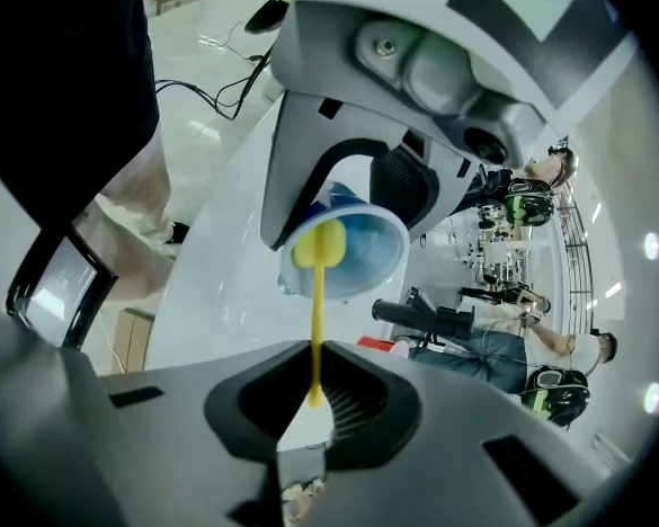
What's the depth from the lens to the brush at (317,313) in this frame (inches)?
Approx. 4.0 inches

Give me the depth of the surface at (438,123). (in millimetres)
Approx. 63 millimetres

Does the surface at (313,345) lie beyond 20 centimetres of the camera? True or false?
False

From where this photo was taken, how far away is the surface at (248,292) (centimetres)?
Approx. 20.7 centimetres

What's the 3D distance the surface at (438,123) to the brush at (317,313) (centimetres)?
Approx. 12.4 centimetres

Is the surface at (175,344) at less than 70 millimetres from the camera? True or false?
False

